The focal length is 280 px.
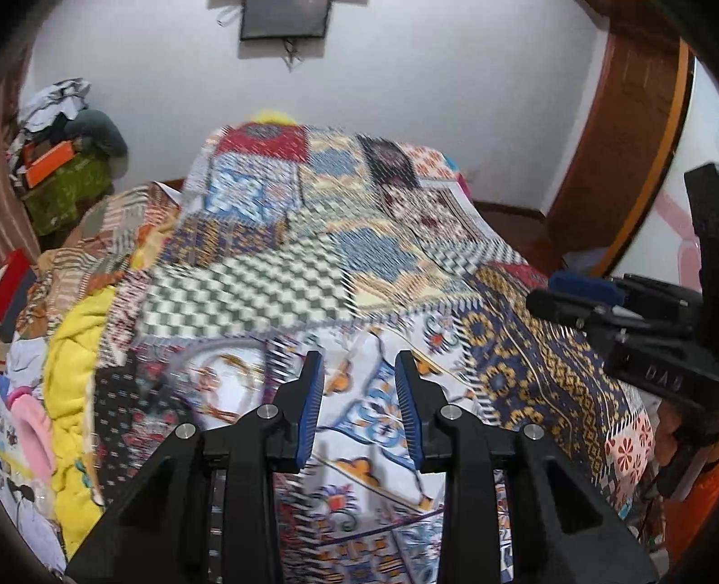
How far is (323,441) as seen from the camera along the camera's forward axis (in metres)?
0.213

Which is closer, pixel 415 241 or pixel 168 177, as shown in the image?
pixel 415 241

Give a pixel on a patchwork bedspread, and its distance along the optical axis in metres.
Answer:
(405, 252), 0.419 metres

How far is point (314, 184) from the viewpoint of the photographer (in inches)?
22.97

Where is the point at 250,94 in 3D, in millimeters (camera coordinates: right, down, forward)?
(-532, -959, 1024)

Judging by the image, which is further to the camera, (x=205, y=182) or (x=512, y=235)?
(x=512, y=235)

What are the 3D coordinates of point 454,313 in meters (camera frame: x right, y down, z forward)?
(0.111, 0.025, 0.310)

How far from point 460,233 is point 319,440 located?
523mm

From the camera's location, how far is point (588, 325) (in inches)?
3.95

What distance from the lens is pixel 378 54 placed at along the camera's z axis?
3.232 ft

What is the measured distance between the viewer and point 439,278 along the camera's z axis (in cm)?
38.3

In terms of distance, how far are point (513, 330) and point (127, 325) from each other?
1.531 feet

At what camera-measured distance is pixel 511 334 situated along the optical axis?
0.955 ft

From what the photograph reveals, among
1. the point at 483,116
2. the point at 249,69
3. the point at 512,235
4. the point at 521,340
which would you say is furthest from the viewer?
the point at 512,235

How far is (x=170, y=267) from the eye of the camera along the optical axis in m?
0.313

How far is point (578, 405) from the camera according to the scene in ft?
0.637

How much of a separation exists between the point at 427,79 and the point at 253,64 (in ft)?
2.913

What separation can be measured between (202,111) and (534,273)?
1.516 meters
